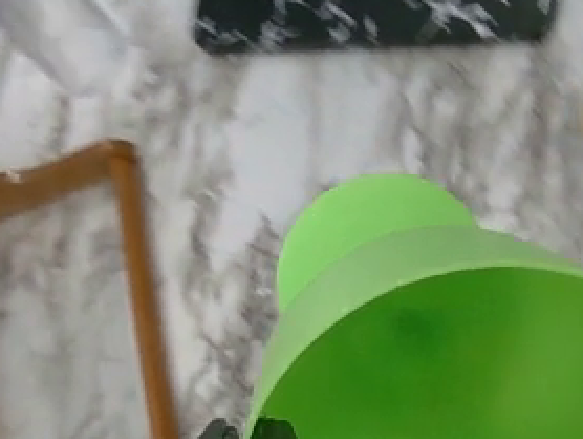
far object the spot at pixel x=445, y=393 vs the spot at pixel x=252, y=5 ... The spot at pixel x=252, y=5
depth reading for the spot at pixel x=110, y=402 ... 0.602 m
measured distance the spot at pixel x=252, y=5 to the spot at pixel x=240, y=85 ... 0.057 m
